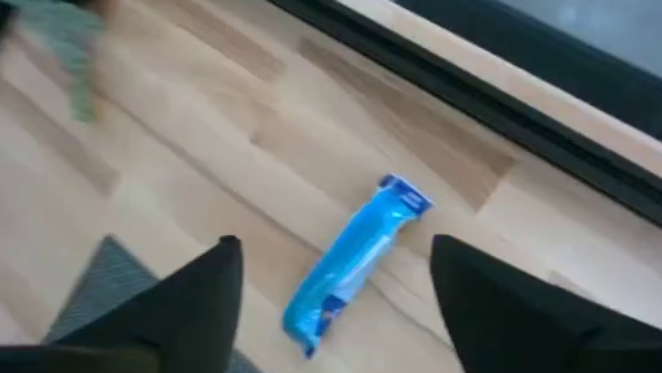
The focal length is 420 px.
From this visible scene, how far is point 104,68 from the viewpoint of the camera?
35.9 cm

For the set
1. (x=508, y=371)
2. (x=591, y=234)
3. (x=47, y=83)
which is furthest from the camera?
(x=47, y=83)

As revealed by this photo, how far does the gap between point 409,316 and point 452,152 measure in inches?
4.37

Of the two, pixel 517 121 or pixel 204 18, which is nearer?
pixel 517 121

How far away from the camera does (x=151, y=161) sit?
33.9 cm

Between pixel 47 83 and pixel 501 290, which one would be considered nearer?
pixel 501 290

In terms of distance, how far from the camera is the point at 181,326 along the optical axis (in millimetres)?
62

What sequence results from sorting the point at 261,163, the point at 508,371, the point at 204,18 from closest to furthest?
the point at 508,371
the point at 261,163
the point at 204,18

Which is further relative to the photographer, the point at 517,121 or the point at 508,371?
the point at 517,121

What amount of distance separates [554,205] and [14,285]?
1.455 feet

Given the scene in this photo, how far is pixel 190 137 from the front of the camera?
1.089ft

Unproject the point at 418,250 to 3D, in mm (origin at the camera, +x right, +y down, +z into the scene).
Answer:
(57, 42, 283)

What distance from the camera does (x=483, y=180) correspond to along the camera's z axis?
27.6cm

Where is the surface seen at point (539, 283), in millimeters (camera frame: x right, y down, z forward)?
(39, 18, 81)

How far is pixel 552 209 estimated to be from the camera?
265 millimetres

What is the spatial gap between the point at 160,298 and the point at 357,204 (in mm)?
231

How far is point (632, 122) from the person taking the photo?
28.5 cm

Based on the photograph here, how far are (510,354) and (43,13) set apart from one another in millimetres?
404

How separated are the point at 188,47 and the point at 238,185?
12.3 centimetres

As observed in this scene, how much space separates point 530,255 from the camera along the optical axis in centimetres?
26.6

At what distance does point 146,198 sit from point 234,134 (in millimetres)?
93

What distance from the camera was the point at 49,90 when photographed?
1.222 feet

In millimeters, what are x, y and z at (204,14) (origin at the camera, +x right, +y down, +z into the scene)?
(-103, -139, 336)
